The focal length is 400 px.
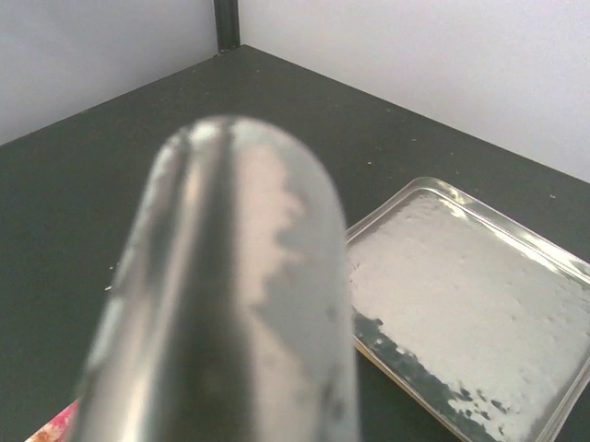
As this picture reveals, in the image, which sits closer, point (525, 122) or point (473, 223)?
point (473, 223)

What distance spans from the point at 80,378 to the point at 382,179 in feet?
1.04

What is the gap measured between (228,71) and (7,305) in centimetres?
42.9

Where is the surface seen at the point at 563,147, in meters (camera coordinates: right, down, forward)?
(0.276, -0.076, 0.437)

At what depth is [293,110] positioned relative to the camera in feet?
1.66

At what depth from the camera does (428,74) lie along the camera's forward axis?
1.610 feet

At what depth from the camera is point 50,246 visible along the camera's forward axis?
0.33m

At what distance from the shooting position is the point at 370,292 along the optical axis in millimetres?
311

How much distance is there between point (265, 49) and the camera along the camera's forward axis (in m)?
0.65

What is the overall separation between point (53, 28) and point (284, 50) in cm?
32.4

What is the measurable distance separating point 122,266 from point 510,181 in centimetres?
37.5

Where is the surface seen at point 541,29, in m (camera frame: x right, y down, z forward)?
(0.229, -0.179, 0.394)

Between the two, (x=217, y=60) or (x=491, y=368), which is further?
(x=217, y=60)

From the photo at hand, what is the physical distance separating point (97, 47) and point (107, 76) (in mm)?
43

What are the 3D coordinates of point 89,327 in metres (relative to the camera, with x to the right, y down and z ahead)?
(-0.151, 0.079, 0.280)

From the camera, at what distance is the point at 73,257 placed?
326 millimetres

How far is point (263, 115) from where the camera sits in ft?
1.62

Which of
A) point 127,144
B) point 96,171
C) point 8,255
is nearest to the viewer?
point 8,255

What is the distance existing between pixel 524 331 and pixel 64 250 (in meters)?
0.37

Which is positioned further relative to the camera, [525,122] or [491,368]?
[525,122]

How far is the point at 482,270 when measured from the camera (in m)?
0.33

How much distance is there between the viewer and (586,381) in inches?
10.27

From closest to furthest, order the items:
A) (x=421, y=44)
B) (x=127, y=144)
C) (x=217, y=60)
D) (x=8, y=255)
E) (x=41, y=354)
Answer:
(x=41, y=354) < (x=8, y=255) < (x=127, y=144) < (x=421, y=44) < (x=217, y=60)
